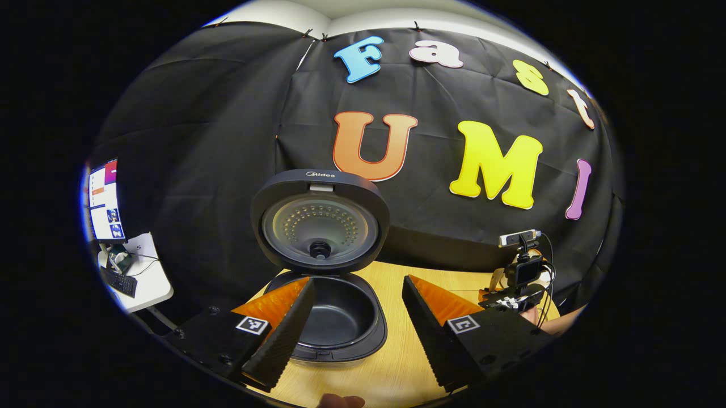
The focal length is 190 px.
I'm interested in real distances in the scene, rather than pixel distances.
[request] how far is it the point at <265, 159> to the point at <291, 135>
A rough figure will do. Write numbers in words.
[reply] Six inches
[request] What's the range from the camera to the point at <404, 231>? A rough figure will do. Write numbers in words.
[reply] Twenty-three inches
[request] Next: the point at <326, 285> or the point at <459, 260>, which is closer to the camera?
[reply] The point at <326, 285>
